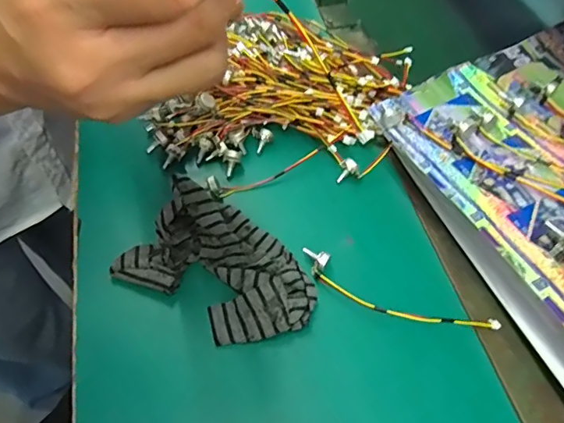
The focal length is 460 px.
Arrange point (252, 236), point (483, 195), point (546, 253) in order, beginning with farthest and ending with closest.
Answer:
point (252, 236), point (483, 195), point (546, 253)

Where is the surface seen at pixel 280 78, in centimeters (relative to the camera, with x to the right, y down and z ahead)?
(-0.2, -13.3, 45.7)

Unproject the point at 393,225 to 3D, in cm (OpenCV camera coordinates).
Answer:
(10.6, 1.4, 42.8)

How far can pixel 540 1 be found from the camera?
0.719m

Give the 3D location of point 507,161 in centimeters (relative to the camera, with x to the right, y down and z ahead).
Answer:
(19.1, -4.3, 38.2)

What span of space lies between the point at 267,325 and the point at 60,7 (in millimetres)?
260

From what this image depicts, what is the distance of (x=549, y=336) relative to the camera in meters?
0.303

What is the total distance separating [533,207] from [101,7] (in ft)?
1.091

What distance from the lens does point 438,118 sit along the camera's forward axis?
423mm

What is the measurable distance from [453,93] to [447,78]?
0.018 meters

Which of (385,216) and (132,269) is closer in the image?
(132,269)

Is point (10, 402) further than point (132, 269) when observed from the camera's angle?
Yes

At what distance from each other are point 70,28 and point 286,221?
0.333 meters

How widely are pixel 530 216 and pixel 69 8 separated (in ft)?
1.094

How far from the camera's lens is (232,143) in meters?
0.447

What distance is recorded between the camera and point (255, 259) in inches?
14.56

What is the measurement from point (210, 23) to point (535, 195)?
0.305m

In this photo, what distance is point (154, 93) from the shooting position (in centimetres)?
16.9

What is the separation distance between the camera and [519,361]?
0.339 meters

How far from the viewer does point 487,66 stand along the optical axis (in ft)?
1.474

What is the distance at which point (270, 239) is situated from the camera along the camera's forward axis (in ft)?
1.306

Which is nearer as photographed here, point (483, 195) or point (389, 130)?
point (483, 195)

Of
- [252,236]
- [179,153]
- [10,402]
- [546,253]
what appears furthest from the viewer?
[10,402]
